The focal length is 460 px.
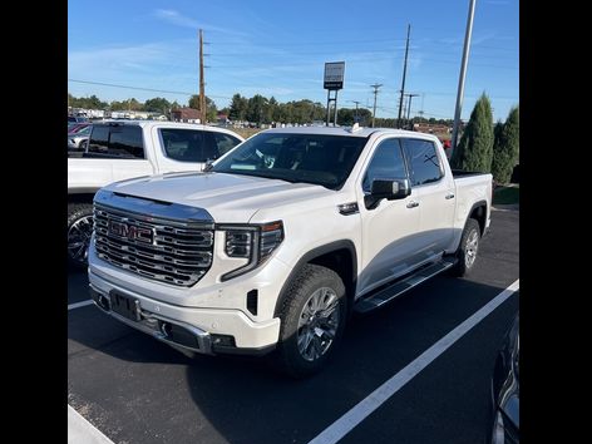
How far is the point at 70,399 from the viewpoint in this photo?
315 cm

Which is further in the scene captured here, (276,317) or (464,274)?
(464,274)

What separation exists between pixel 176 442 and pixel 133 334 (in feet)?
5.26

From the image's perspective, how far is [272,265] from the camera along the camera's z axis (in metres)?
2.94

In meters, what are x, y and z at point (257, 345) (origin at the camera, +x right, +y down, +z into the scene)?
(-0.24, 0.79, 2.94)

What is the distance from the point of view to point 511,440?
192cm

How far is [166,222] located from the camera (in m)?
3.02

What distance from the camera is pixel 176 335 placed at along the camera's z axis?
2963mm

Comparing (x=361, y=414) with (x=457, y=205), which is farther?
(x=457, y=205)

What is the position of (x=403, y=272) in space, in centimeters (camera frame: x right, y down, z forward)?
(105, 50, 451)

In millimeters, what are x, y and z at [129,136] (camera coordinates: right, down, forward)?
(-2450, -1267, 6750)

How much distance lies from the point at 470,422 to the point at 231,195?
223cm

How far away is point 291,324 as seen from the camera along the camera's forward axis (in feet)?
10.2

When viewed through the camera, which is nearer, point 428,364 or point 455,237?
point 428,364

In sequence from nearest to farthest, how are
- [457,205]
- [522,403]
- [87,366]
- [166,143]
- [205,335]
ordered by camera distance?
1. [522,403]
2. [205,335]
3. [87,366]
4. [457,205]
5. [166,143]

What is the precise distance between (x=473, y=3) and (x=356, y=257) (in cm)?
1403

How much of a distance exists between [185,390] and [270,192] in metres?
1.55

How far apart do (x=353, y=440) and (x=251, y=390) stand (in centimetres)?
84

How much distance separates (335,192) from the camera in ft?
11.7

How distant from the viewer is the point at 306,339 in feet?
11.0

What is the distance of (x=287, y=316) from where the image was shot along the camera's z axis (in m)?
3.10

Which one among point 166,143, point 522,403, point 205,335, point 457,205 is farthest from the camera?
point 166,143

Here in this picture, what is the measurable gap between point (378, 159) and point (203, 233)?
6.50 ft
